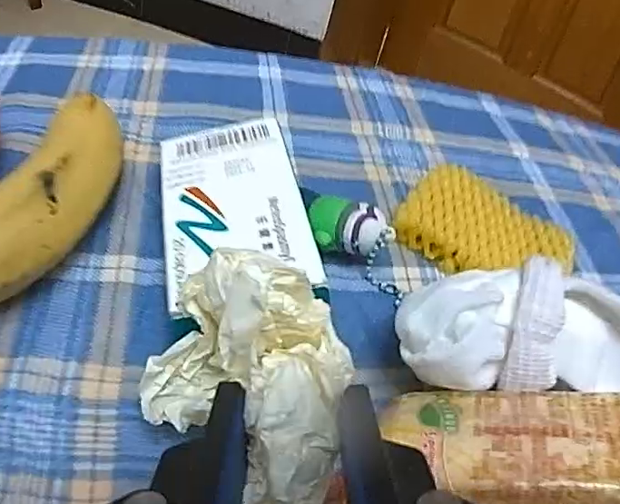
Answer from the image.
- Depth estimate for the surface at 264,194, please.
1) 0.193 meters
2) 1.007 meters
3) 0.580 meters
4) 0.334 meters
- 1
- The surface at 590,65 closer than 2 meters to the lens?
1) Yes
2) No
- 1
- Say how far the surface at 298,311 is from the surface at 606,35.
1) 2.987 meters
2) 1.490 meters
3) 4.230 meters
4) 2.110 meters
- 2
- how far the surface at 264,194 from the surface at 54,428
1) 0.104 meters
2) 0.052 meters
- 1
- In the actual world, the surface at 50,408 is how far from the surface at 590,65?
1) 0.367 meters
2) 0.751 meters
3) 0.179 meters
4) 1.539 meters
- 4
- Which one is deeper in the image, the surface at 606,35 or the surface at 408,450?
1) the surface at 408,450
2) the surface at 606,35
- 2
- What depth does the camera see the surface at 54,428 at?
1) 0.143 meters
2) 0.069 meters
3) 0.298 meters
- 1
- Compute the depth of the surface at 298,311 in camera coordinates.
1) 0.129 meters
2) 0.028 meters
3) 0.060 meters
4) 0.276 meters
- 1
